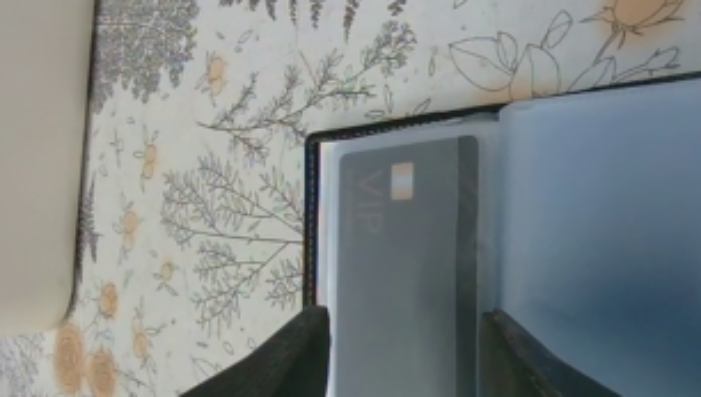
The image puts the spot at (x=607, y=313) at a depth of 6 inches.
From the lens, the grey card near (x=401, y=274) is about 7 inches away.
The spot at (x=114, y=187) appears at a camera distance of 13 inches.
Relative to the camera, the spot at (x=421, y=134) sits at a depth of 7 inches.
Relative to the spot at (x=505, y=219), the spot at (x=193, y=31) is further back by 5 inches.
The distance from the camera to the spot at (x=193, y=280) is 11 inches.
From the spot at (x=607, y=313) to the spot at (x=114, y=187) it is 11 inches.
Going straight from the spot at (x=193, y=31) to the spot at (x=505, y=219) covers 8 inches.
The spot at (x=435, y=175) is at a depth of 7 inches.
